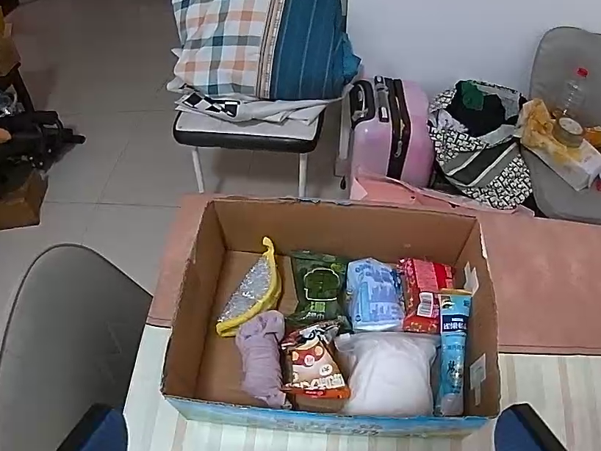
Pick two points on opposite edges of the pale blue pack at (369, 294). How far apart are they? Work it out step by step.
True span: about 6.7 cm
Edges: (348, 296), (400, 293)
Span in the image = sqrt((400 - 348)^2 + (296 - 293)^2) = 52 px
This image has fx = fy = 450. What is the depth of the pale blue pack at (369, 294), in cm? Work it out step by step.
Depth = focal length * true span / span in the image = 450 * 6.7 / 52 = 58.0 cm
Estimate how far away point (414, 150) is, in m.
1.193
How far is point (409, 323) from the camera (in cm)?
54.2
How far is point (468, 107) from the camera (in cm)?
126.7
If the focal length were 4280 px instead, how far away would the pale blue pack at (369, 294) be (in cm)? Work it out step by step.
Depth = focal length * true span / span in the image = 4280 * 6.7 / 52 = 551.5 cm
